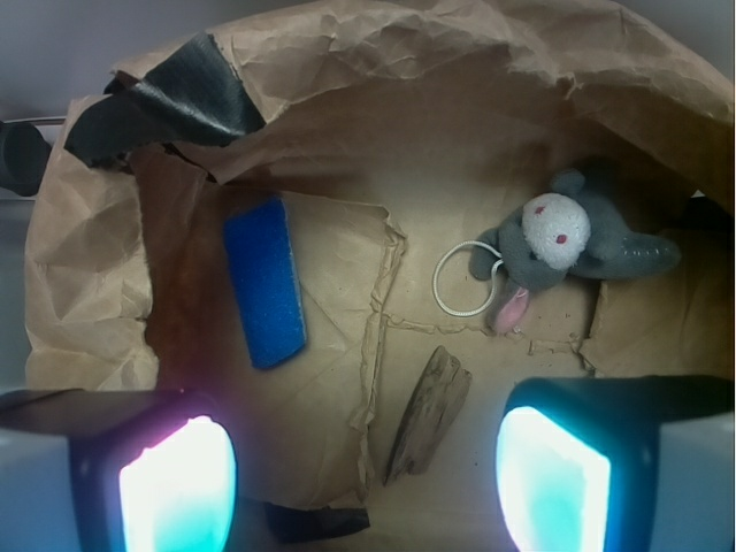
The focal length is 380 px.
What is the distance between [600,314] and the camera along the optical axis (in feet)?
0.552

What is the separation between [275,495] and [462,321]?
126mm

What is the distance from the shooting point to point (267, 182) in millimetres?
188

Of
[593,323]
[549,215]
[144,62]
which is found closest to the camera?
[144,62]

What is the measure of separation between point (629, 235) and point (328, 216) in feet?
0.425

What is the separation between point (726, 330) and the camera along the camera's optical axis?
0.162 metres

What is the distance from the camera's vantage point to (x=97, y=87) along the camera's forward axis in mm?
188

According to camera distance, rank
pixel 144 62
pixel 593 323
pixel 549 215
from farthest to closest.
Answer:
pixel 593 323, pixel 549 215, pixel 144 62

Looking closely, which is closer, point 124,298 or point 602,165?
point 124,298

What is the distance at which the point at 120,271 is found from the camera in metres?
0.089

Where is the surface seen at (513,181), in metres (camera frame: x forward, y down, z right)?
(0.181, -0.049, 0.079)

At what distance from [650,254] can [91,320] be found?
18.6 centimetres

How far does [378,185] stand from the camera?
0.188 meters

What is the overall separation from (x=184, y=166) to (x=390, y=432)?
0.151 m

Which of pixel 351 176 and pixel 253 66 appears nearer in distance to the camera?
pixel 253 66

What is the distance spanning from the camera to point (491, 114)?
6.02 inches

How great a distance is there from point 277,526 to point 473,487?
9.6 cm

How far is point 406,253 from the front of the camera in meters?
0.188

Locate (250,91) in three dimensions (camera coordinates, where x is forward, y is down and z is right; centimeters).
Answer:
(8.7, -4.4, -2.3)

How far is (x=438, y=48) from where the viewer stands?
0.090 meters

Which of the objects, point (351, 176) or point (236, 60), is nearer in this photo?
point (236, 60)

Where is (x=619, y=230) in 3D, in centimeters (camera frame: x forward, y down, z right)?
(14.4, -2.0, 10.7)

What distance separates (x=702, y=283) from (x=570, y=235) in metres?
0.090
